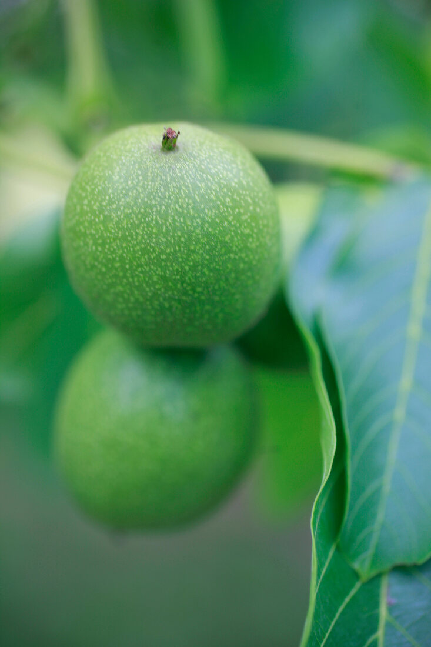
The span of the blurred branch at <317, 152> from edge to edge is 6 mm.
